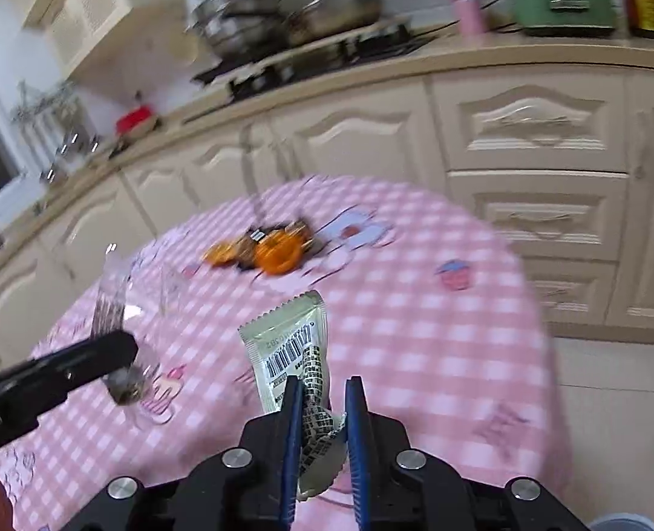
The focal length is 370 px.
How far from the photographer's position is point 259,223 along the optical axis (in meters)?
0.425

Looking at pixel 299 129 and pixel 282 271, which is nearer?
pixel 282 271

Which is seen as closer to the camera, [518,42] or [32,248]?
[518,42]

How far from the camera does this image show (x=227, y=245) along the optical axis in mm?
382

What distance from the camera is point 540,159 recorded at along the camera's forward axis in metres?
0.652

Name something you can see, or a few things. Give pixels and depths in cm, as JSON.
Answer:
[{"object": "pale green wrapper", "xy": [295, 349], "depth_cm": 14.0}]

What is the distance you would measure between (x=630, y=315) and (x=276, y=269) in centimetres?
95.1

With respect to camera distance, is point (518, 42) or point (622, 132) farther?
point (518, 42)

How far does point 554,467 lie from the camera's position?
0.130m

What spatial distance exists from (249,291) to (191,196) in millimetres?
1017

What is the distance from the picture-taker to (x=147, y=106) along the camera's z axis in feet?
5.669

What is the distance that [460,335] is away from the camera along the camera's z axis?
0.670ft

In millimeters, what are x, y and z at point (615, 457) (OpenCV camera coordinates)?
(690, 436, 596)

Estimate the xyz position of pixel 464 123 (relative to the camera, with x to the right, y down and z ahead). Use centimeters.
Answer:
(27.7, -29.4, 68.7)

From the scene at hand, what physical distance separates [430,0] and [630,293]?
1.051m

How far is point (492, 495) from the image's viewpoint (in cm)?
6.6

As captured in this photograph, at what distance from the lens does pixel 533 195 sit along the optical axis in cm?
70.8

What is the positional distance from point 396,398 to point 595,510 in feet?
2.637
